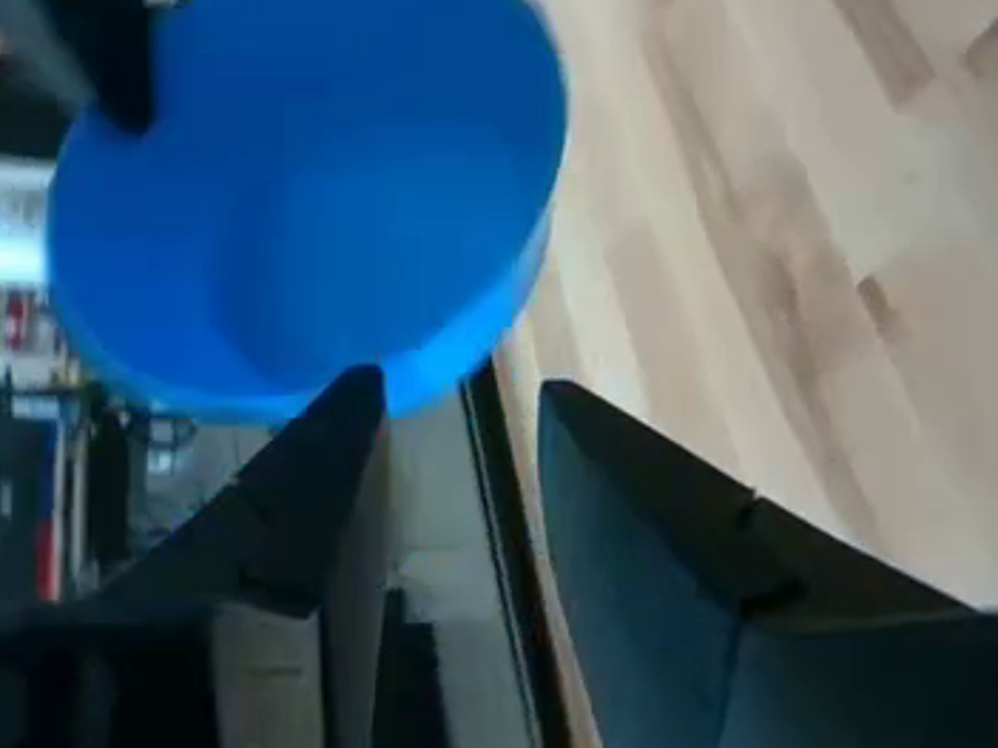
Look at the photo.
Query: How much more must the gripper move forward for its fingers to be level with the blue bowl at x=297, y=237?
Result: about 12 centimeters
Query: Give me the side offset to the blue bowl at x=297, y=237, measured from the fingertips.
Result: 3 centimeters left
